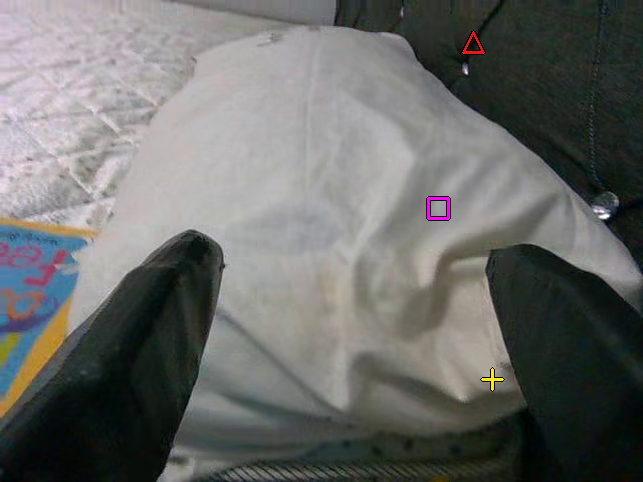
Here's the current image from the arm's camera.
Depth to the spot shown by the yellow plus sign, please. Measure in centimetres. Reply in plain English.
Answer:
Estimated at 17.0 cm.
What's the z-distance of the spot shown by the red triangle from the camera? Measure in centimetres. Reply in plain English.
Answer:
Estimated at 42.2 cm.
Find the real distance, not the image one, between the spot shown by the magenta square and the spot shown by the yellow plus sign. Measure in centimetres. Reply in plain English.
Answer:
About 8.3 cm, straight-line.
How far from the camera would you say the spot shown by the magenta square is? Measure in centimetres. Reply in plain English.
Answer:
20.7 cm, roughly.
